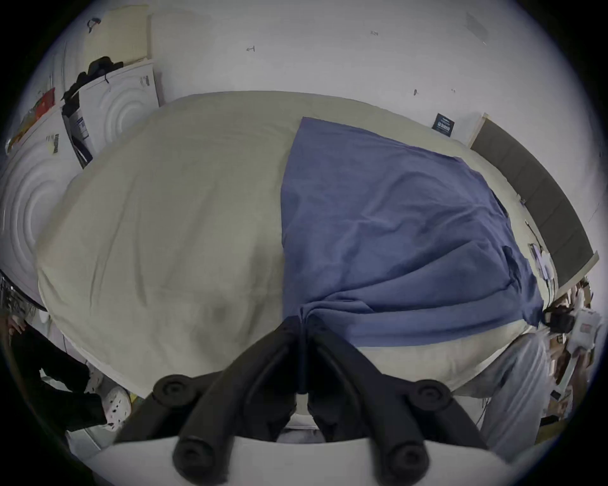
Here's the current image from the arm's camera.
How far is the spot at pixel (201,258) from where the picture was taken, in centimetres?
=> 16.2 cm
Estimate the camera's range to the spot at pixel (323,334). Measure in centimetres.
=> 8.2 cm
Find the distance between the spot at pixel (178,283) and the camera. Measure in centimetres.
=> 14.4 cm
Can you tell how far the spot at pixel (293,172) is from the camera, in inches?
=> 9.5 in
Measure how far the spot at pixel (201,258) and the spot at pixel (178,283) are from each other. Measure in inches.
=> 1.4 in
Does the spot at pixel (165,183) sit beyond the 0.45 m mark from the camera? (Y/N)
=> N
